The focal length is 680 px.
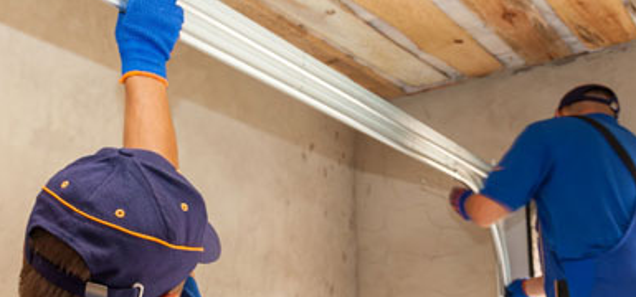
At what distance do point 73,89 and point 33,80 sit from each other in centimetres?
14

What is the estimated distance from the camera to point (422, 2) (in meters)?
2.31

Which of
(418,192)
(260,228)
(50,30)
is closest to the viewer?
(50,30)

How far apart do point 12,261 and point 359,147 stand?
1954mm

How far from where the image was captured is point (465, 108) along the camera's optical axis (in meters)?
3.09

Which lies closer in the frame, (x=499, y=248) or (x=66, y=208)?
(x=66, y=208)

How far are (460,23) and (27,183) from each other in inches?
62.4

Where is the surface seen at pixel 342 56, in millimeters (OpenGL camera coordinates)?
(94, 374, -2807)

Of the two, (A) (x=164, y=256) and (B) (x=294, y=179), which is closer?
(A) (x=164, y=256)

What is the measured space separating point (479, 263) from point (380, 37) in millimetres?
1027

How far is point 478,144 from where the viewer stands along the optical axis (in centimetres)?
302

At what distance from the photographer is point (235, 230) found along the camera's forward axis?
2496 mm

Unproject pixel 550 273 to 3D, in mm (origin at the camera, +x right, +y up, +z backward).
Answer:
(648, -351, -2087)

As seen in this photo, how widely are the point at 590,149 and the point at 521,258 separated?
0.89 m

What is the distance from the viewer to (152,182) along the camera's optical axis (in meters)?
0.82

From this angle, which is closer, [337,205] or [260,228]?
[260,228]

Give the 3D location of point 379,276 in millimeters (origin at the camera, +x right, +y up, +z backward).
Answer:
(262, -574, -3182)

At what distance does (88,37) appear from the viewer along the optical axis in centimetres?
202

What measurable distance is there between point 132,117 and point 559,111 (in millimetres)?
1698

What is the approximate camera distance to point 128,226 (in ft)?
2.47

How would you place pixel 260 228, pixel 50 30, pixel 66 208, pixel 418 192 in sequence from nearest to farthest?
1. pixel 66 208
2. pixel 50 30
3. pixel 260 228
4. pixel 418 192

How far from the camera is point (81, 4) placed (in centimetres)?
201

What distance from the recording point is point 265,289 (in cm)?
262
